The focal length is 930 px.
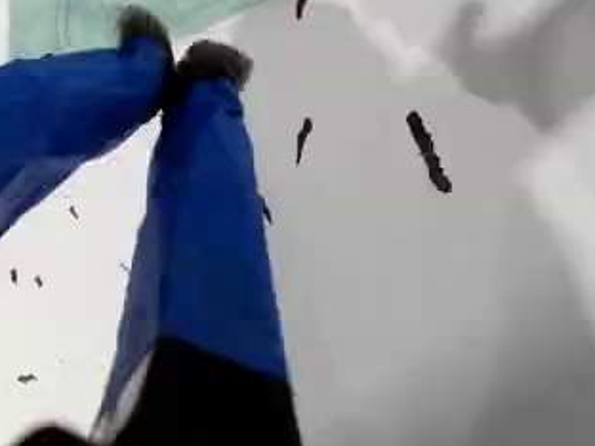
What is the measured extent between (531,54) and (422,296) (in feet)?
0.16

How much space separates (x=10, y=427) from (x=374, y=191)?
12.2 cm

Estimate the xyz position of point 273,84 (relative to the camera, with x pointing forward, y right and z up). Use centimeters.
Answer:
(18.7, -0.5, 2.8)

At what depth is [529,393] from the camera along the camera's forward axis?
0.18 meters

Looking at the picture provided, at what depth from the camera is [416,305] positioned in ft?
0.60

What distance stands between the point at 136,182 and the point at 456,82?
7.6 cm

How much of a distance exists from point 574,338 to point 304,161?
5.8 cm

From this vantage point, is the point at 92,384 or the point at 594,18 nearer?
the point at 594,18

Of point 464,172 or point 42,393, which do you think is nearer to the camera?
point 464,172

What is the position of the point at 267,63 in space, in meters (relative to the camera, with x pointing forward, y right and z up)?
(0.187, -0.006, 0.032)

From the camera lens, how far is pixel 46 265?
0.738ft

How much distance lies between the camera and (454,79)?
17.1 centimetres

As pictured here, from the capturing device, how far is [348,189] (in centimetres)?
18.4

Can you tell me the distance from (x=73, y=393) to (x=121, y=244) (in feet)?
0.14

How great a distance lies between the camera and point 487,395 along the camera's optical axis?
0.590ft

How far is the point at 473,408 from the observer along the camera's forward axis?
0.18m

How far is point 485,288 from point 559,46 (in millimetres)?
45

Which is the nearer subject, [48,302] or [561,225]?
[561,225]

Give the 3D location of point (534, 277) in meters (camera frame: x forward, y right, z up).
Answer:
(0.171, 0.040, -0.009)

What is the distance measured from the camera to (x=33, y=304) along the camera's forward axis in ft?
0.75

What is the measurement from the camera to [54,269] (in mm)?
224
